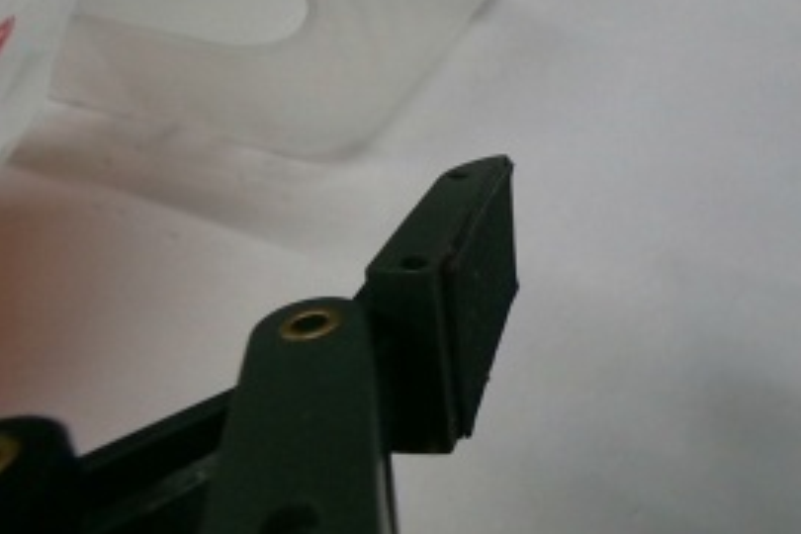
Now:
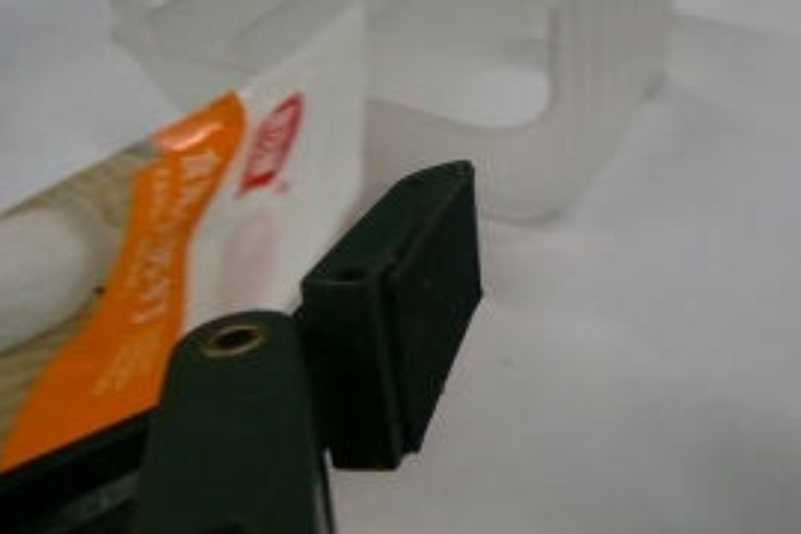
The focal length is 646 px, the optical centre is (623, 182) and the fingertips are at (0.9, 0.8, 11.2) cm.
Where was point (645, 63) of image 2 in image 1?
out of view
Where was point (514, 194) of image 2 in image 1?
[289, 123]
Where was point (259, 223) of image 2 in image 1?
out of view
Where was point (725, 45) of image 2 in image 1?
out of view
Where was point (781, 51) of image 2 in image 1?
out of view
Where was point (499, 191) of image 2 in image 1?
[272, 120]
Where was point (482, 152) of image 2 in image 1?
[235, 74]
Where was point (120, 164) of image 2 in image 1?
out of view
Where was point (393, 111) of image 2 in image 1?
[108, 26]
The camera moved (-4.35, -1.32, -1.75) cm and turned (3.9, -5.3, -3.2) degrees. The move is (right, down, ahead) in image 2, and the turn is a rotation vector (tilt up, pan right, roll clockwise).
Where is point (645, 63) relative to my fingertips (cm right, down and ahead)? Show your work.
In image 1: out of view, so can't triangulate
Depth ≈ 27.5 cm
Right of the camera = (x - centre x) * depth / focal length = (645 - 623) * 27.5 / 646 = 0.9 cm
Down from the camera = (y - centre y) * depth / focal length = (63 - 182) * 27.5 / 646 = -5.1 cm
Offset = (right, down, depth) - fingertips = (0.9, -5.1, 27.5) - (0.9, 0.8, 11.2) = (0.0, -5.9, 16.3) cm
Between the fingers? no
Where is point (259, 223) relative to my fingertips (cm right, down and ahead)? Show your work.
In image 1: out of view, so can't triangulate
Depth ≈ 18.1 cm
Right of the camera = (x - centre x) * depth / focal length = (259 - 623) * 18.1 / 646 = -10.2 cm
Down from the camera = (y - centre y) * depth / focal length = (223 - 182) * 18.1 / 646 = 1.1 cm
Offset = (right, down, depth) - fingertips = (-10.2, 1.1, 18.1) - (0.9, 0.8, 11.2) = (-11.1, 0.3, 6.9) cm
Between the fingers? no
